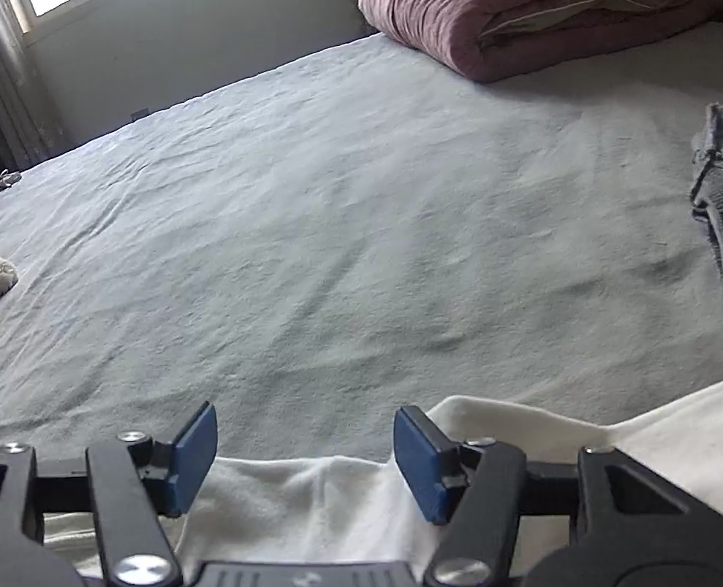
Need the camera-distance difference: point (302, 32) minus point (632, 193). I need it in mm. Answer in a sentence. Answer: Point (302, 32) is 1753 mm farther back.
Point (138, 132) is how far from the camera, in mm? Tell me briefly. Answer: 1085 mm or so.
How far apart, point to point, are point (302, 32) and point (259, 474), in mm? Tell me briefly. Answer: About 2201 mm apart.
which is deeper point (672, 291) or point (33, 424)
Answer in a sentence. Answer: I'd go with point (33, 424).
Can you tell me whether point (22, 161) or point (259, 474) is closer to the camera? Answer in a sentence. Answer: That's point (259, 474).
